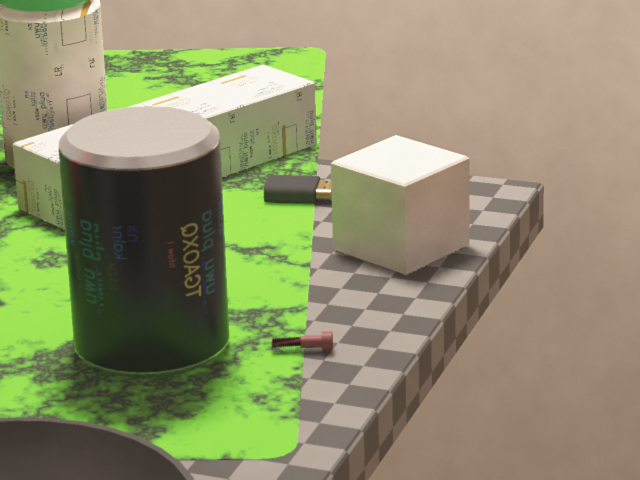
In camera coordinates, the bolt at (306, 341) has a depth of 41.3 in.
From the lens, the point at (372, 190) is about 44.4 in away.
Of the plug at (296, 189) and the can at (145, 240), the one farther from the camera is the plug.
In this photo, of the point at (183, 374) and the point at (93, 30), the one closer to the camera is the point at (183, 374).
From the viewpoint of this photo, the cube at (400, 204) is 44.0 in away.
